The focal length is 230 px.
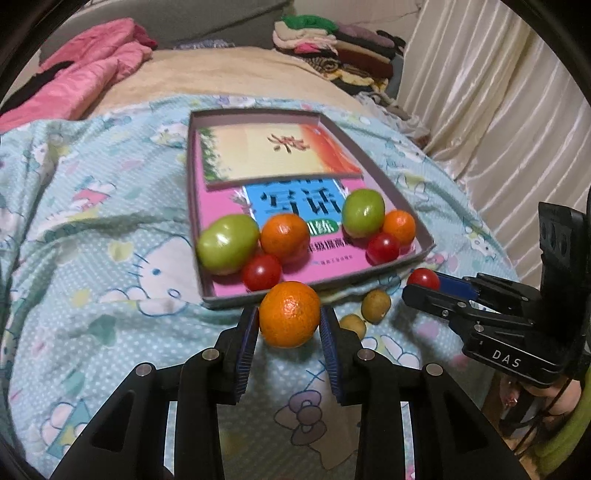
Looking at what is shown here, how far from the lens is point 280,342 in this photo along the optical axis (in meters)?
0.110

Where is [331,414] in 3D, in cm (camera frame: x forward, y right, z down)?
(13.0, 2.8, 11.4)

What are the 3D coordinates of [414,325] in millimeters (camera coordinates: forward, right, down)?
(192, 121, 71)

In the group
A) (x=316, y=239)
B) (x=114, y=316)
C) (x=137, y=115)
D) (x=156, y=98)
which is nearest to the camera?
(x=114, y=316)

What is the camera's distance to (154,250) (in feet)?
0.554

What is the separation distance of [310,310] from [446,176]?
0.495m

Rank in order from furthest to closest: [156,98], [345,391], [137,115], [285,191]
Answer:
1. [156,98]
2. [137,115]
3. [285,191]
4. [345,391]

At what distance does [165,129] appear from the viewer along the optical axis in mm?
274

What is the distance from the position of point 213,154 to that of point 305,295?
0.694 feet

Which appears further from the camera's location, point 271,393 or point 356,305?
point 356,305

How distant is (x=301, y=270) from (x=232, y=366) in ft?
0.403

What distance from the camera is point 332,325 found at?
0.099 m

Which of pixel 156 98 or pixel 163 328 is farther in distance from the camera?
pixel 156 98

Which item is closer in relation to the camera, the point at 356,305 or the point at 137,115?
the point at 356,305

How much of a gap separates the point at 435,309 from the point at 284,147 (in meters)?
0.255

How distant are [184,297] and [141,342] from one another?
0.160ft

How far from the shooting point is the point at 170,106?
1.012 feet

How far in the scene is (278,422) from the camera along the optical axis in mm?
118

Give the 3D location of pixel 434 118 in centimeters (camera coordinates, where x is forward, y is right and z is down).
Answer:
(116.3, 100.6, -94.9)

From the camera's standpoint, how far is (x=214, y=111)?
28.5cm

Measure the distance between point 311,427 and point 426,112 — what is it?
1865 mm

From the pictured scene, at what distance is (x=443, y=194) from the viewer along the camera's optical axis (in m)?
0.315

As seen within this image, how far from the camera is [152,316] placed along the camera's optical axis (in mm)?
121

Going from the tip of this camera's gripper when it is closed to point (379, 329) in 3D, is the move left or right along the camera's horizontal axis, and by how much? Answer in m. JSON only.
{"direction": "right", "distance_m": 0.078}

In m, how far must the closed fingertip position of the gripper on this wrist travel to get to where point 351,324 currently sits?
0.058

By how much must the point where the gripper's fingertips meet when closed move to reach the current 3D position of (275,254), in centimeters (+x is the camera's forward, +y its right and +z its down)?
(3.4, -1.1, -3.4)

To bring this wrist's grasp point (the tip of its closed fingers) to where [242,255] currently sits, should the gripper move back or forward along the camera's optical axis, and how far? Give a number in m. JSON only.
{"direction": "forward", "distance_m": 0.023}
